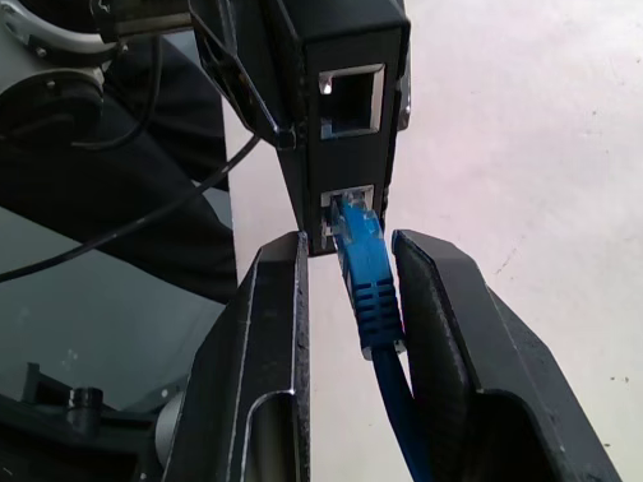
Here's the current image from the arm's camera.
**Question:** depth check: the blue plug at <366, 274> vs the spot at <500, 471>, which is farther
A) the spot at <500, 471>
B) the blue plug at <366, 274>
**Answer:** B) the blue plug at <366, 274>

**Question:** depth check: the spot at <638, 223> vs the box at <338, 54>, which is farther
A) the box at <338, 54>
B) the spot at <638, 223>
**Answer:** B) the spot at <638, 223>

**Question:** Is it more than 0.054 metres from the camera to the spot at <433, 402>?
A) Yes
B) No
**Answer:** A) Yes

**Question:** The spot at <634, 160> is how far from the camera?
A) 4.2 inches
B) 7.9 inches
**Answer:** B) 7.9 inches

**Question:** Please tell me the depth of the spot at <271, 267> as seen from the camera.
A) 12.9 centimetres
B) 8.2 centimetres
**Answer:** B) 8.2 centimetres

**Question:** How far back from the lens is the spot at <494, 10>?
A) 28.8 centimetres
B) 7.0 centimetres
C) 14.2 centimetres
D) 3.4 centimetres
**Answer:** A) 28.8 centimetres

